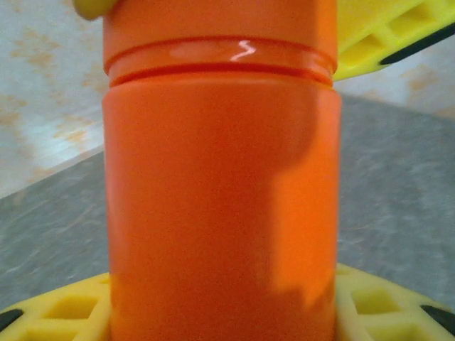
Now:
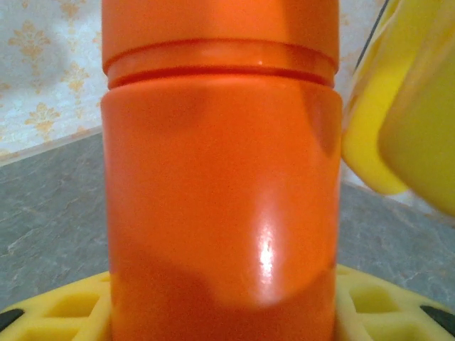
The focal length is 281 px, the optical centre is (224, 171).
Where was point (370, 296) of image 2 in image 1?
moved
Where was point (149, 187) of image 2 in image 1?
moved
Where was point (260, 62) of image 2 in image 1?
moved
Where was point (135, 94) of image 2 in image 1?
moved
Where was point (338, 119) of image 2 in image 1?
moved
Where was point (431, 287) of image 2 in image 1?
out of view
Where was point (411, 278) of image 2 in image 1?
out of view
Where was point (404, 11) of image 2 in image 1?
out of view
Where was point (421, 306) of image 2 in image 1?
on the gripper
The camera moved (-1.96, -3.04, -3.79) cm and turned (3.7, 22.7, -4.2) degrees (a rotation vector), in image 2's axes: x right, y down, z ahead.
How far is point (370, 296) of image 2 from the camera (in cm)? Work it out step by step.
Match in image 1: it moved, so can't triangulate
Depth by eye ≈ 6.8 cm
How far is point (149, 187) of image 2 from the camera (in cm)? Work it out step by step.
Match in image 1: it moved, so can't triangulate
Depth by eye ≈ 5.0 cm
